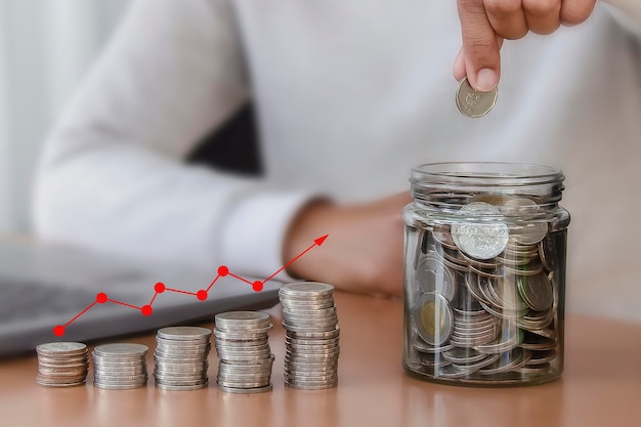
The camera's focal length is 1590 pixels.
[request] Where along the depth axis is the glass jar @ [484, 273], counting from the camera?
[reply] 720 millimetres
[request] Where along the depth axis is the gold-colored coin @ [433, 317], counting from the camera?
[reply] 732 millimetres
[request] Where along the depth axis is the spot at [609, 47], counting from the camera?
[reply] 1131 millimetres
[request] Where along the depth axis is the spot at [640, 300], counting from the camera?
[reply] 1130 millimetres
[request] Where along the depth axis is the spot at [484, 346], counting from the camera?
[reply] 720 millimetres
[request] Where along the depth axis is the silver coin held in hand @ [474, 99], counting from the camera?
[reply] 809 millimetres
